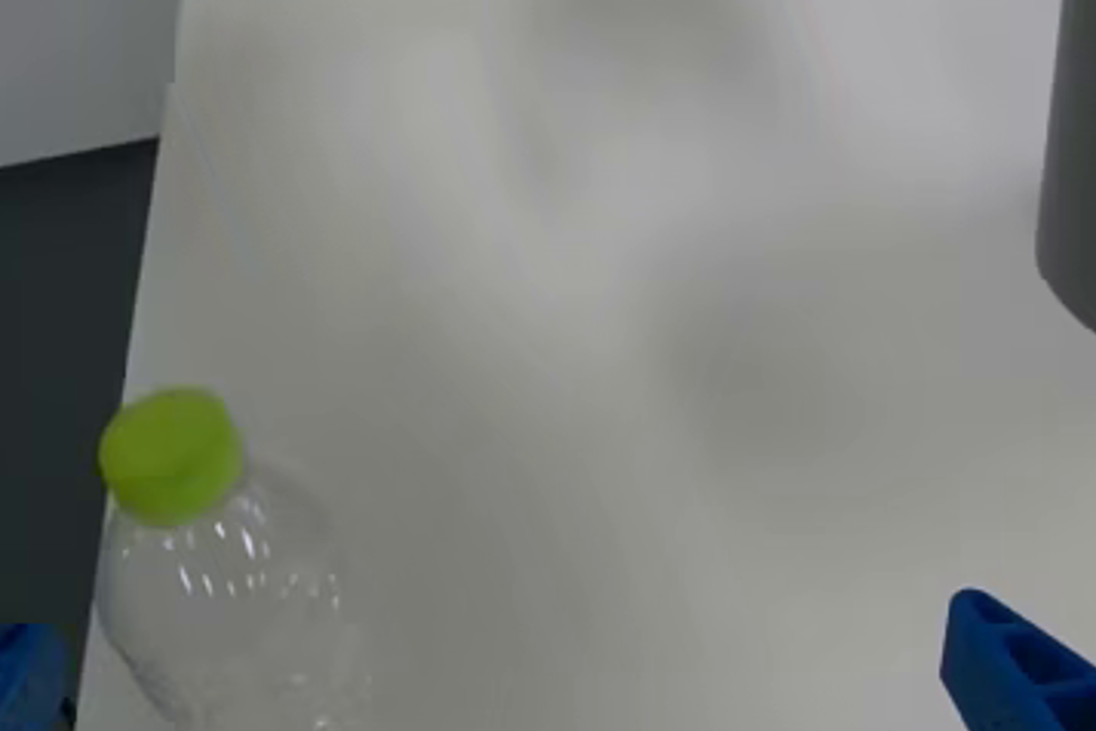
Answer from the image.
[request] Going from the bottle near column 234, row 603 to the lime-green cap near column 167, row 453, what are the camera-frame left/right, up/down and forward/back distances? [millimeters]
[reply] Left: 13 mm, then up: 37 mm, then back: 12 mm
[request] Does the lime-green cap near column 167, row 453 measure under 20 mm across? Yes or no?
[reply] No
